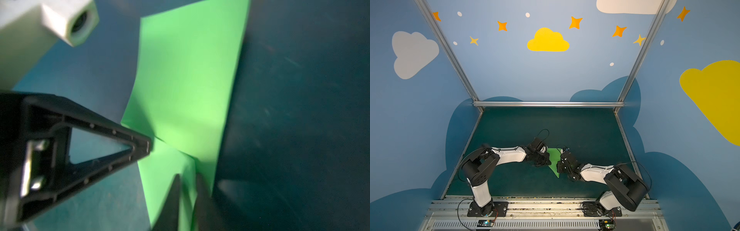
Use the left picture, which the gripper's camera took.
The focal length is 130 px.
the raised paper @ 185,80 distance along gripper axis (millimeters)	45
Image-frame vertical shift to point the jaws at the raised paper @ 185,80	up
